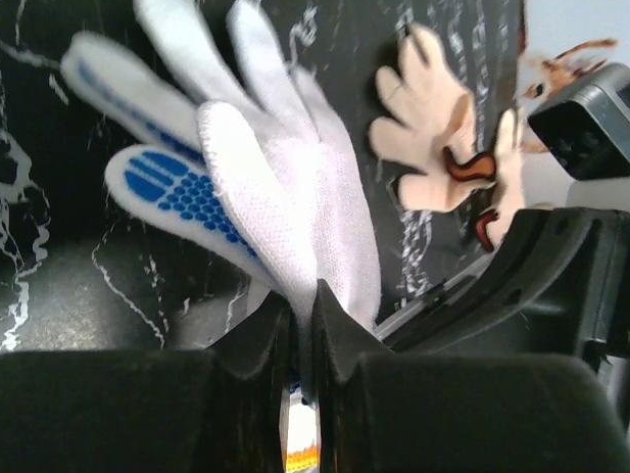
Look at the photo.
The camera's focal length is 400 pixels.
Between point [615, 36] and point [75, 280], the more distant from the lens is point [615, 36].
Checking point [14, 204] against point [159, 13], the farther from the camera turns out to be point [159, 13].
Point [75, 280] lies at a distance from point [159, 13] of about 4.8 in.
